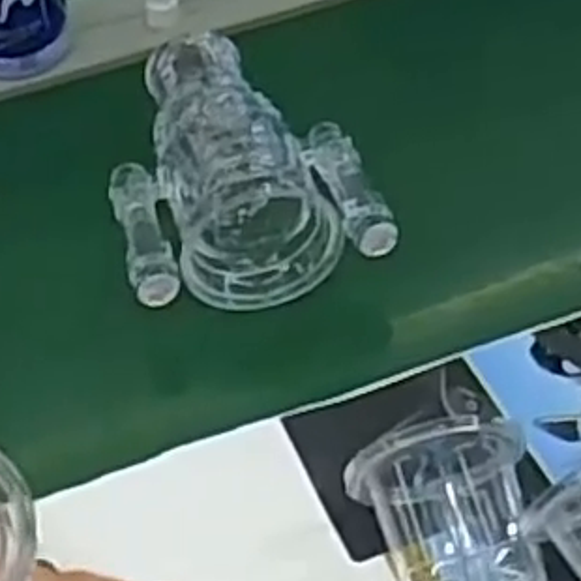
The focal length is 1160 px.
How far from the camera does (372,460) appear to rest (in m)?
0.469

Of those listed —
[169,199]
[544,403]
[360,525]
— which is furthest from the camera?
[169,199]

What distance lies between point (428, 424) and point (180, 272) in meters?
0.154

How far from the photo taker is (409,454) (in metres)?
0.462

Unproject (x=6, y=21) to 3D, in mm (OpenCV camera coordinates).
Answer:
(-170, -161, 685)

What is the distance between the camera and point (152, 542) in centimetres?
51.7

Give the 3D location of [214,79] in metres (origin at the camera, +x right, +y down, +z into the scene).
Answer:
(-0.042, -0.117, 0.643)

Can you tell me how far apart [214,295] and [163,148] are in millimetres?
101

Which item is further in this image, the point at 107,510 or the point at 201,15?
the point at 201,15

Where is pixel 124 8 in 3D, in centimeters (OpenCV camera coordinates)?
(-10.9, -18.6, 75.9)

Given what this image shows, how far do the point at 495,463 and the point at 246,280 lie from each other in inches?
6.29

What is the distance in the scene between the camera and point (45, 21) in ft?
2.295

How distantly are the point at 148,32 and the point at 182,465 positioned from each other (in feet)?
1.105

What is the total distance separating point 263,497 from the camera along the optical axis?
0.520 m

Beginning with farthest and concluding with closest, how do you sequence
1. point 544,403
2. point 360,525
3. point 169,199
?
point 169,199, point 544,403, point 360,525

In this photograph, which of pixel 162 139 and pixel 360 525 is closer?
pixel 360 525

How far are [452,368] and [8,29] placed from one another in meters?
0.342

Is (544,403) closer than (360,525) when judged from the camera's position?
No

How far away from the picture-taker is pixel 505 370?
549 mm

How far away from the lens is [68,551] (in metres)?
0.508

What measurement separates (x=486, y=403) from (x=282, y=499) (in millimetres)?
103

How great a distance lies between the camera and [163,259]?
552 mm

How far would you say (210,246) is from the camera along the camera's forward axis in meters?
0.574
